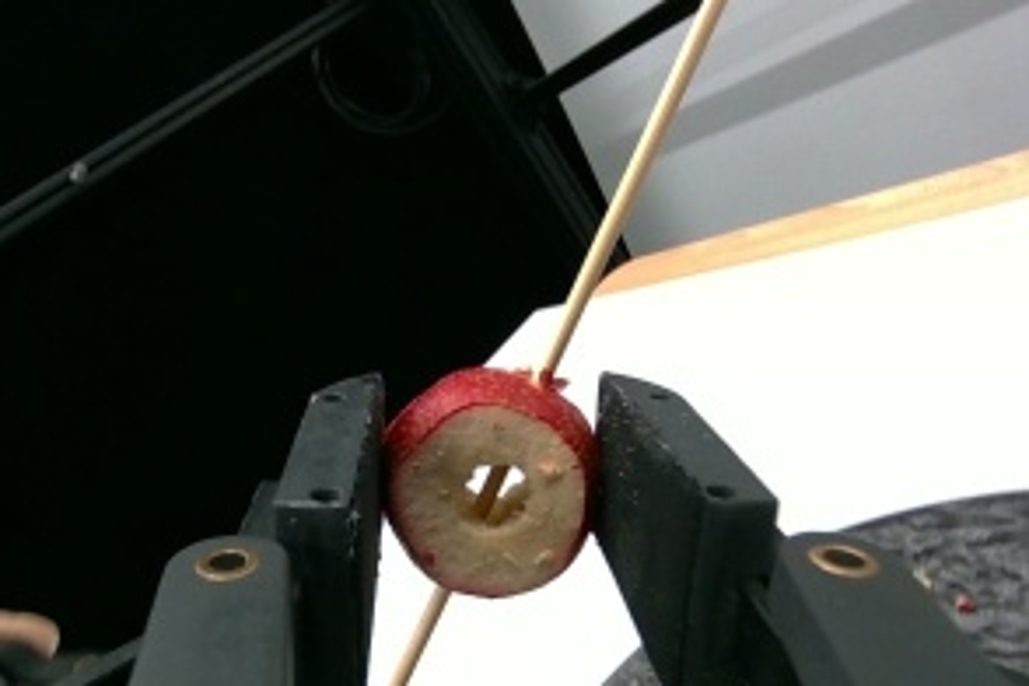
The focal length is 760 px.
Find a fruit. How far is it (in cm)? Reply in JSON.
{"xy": [488, 425], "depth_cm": 8.6}
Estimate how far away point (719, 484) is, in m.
0.07
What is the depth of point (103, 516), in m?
1.20
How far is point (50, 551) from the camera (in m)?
1.15
